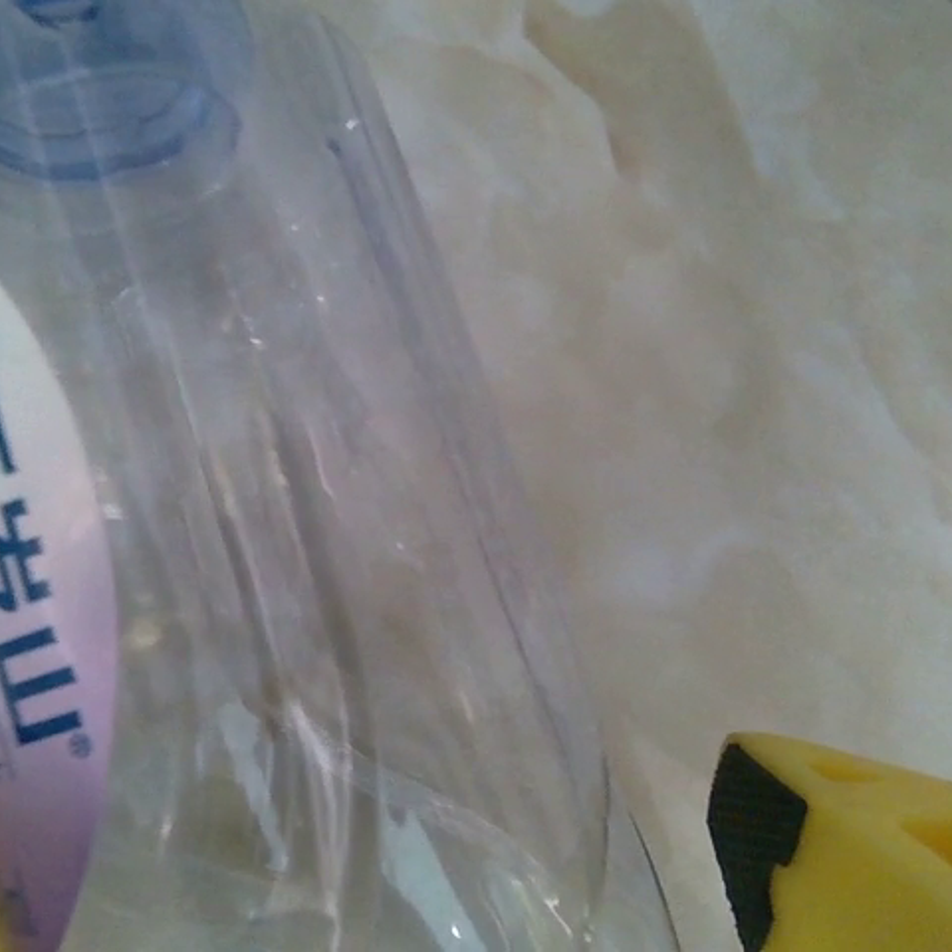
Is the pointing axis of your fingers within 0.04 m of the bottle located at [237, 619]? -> Yep
